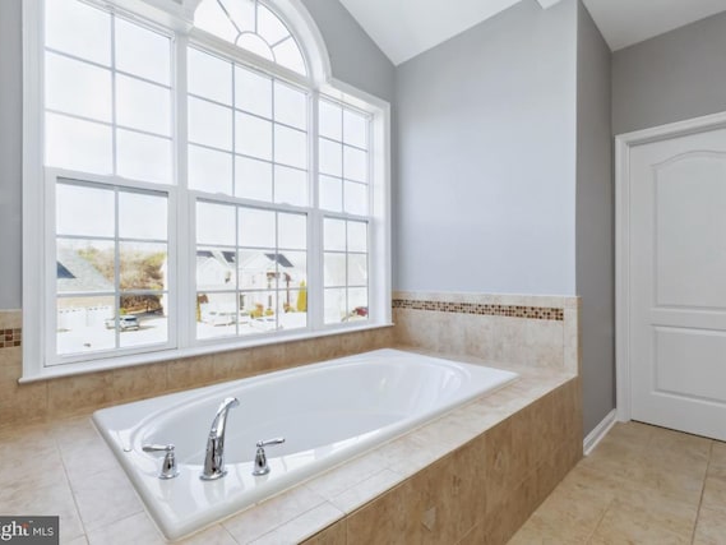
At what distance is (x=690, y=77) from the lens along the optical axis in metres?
2.34

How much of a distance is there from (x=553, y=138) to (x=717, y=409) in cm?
203

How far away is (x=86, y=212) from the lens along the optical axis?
71.5 inches

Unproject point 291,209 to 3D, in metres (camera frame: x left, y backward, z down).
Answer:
(0.48, -2.55, -0.42)

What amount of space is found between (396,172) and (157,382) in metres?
2.25

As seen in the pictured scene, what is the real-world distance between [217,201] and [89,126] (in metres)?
0.65

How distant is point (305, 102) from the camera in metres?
2.66

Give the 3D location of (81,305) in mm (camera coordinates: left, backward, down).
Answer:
(1302, -1794, 154)

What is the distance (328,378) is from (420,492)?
1.19 meters

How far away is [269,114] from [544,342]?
227cm

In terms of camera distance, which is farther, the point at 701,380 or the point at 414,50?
the point at 414,50

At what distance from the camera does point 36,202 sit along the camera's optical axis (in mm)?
1647

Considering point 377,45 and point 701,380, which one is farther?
point 377,45

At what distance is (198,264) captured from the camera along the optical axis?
214cm

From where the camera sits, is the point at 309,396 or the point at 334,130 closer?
the point at 309,396

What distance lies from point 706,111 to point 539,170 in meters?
1.15

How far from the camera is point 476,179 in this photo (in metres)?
2.59

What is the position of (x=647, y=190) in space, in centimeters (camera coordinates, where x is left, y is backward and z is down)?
(-202, -256, -58)

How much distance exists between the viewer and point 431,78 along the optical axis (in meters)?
2.87

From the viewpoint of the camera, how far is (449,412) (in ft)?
5.12

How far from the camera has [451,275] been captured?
275 cm
